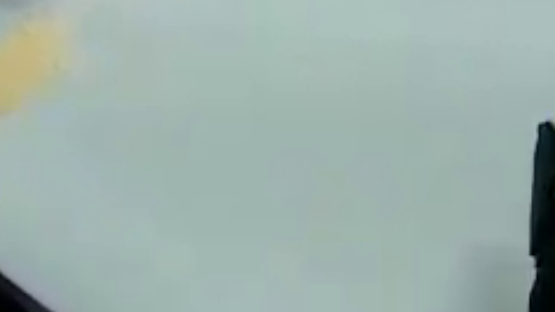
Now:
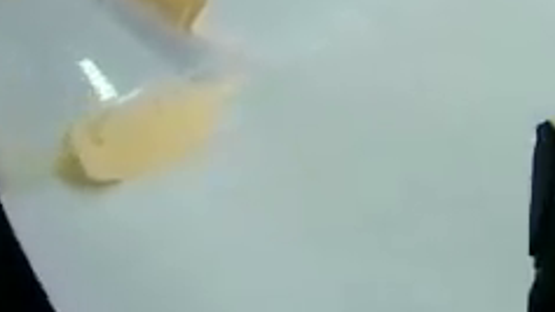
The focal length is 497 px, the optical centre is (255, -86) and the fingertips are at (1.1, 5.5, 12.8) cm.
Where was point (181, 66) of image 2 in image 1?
[24, 14]
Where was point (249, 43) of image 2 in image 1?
out of view
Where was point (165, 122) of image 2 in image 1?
[19, 61]
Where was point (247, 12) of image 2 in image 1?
out of view
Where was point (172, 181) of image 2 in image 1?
[40, 104]
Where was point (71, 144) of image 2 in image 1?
out of view
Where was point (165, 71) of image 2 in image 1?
[9, 19]
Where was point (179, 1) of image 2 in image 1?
out of view
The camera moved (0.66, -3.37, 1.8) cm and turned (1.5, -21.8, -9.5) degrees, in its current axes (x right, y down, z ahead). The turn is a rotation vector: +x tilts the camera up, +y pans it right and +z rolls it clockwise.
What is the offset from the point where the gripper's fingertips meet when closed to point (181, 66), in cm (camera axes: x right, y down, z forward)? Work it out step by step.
Match in image 1: (24, 14)
Lens distortion: noticeable, but triangulation still works here
Corrected for the turn = (24, 14) rotated by (-1.5, 21.8, 9.5) degrees = (214, -4)
Shift in y = -4 - 66 = -70 px
Pixels from centre = -4 - (-86) = 82 px
Depth = (focal length * move down - pixels from centre * move ahead) / shift = (497 * (-3.37) - 82 * 1.8) / (-70) = (-1674.89 - 147.6) / (-70) = -1822.49 / (-70) = 26.0 cm
Right of the camera ≈ -4.1 cm
Down from the camera ≈ 8.3 cm
Offset = (right, down, depth) - fingertips = (-4.1, 8.3, 26.0) - (1.1, 5.5, 12.8) = (-5.2, 2.8, 13.2) cm
Would the fingertips close on that exact spot? no
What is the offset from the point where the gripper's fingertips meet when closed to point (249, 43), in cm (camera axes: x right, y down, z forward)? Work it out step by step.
Match in image 1: out of view, so can't triangulate
Depth by eye ≈ 28.8 cm
Right of the camera ≈ -0.4 cm
Down from the camera ≈ 7.7 cm
Offset = (right, down, depth) - fingertips = (-0.4, 7.7, 28.8) - (1.1, 5.5, 12.8) = (-1.5, 2.2, 16.0) cm
Would the fingertips close on that exact spot? no
